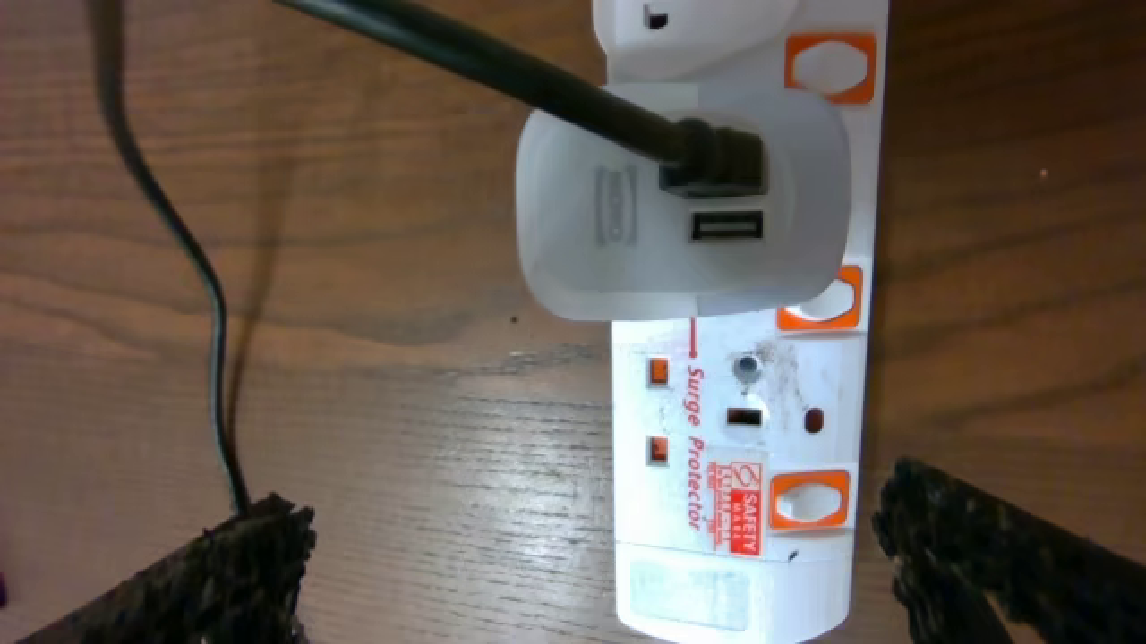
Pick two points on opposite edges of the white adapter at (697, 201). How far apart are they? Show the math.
Physical size ≈ 6.6 cm
Edge pixels: (518, 201), (847, 201)
Apparent size = 847 - 518 = 329 px
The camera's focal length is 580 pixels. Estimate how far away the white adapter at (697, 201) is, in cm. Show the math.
Depth = focal length * physical size / apparent size = 580 * 6.6 / 329 = 11.6 cm
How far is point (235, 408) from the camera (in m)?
0.231
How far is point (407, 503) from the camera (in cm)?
21.7
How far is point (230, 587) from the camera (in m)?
0.074
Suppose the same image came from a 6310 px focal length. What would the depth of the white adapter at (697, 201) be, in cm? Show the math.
Depth = focal length * physical size / apparent size = 6310 * 6.6 / 329 = 126.6 cm
